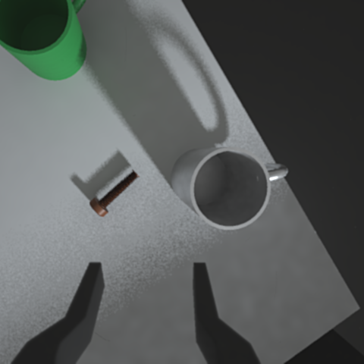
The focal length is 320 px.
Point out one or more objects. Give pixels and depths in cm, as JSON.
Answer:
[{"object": "bolt", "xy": [112, 195], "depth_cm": 34.8}, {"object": "mug", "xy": [225, 184], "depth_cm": 38.2}]

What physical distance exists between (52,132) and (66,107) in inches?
1.25

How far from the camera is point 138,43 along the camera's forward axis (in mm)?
353

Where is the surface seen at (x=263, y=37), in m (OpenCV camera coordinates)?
(0.329, -0.586, 1.306)

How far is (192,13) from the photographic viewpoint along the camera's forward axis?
1.247 metres

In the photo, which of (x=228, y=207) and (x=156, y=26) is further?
(x=156, y=26)

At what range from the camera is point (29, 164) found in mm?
345

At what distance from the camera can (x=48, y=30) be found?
332mm

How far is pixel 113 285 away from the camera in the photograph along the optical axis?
0.374 meters

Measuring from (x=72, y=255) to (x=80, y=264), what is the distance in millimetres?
15

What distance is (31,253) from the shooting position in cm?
35.4

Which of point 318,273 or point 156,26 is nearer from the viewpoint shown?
point 156,26

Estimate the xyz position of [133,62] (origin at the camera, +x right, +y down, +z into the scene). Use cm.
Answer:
(-5.4, -13.4, 35.4)

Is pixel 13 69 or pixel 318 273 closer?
pixel 13 69

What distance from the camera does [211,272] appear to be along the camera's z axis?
0.394 meters

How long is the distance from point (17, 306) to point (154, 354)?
0.172m

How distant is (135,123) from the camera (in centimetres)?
36.1

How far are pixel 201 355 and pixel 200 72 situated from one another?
13.62 inches
